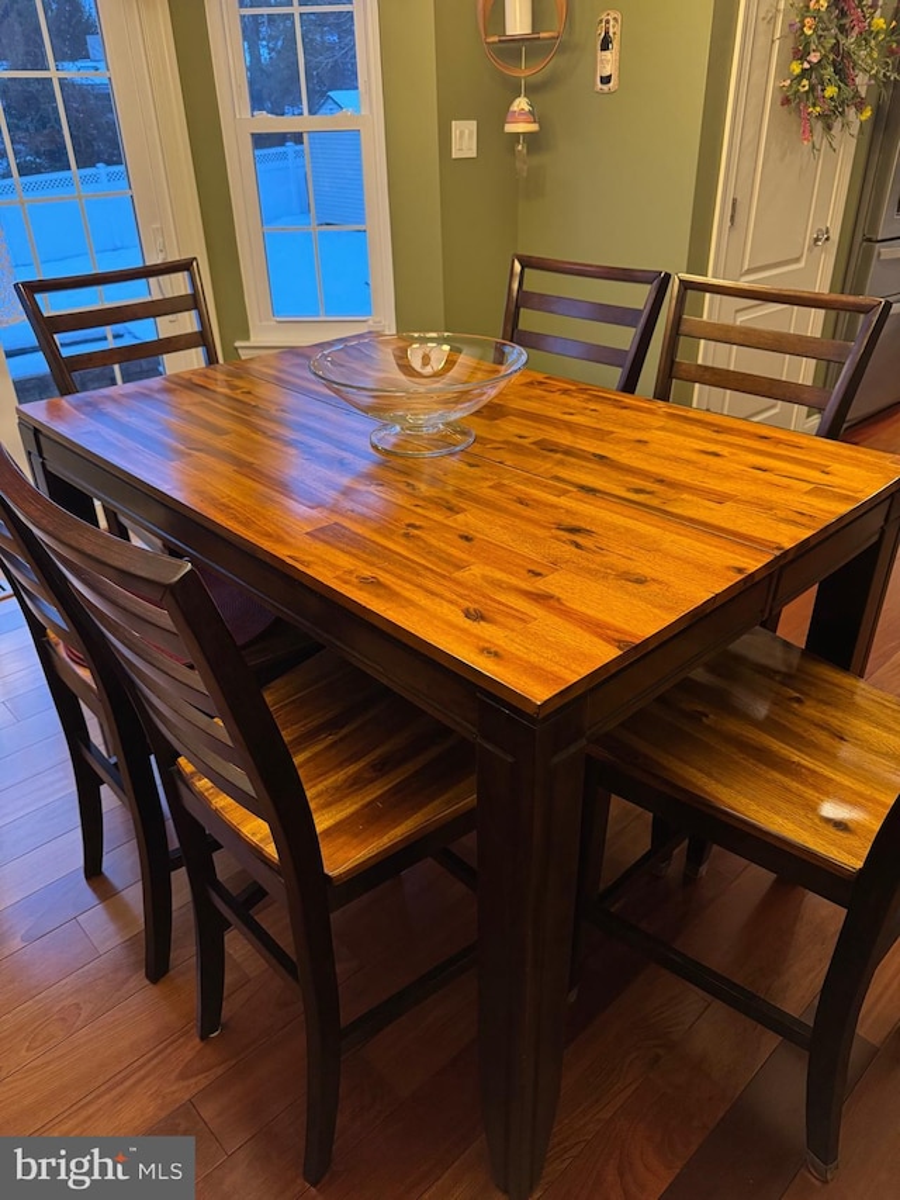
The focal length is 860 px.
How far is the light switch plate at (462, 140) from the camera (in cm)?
313.7
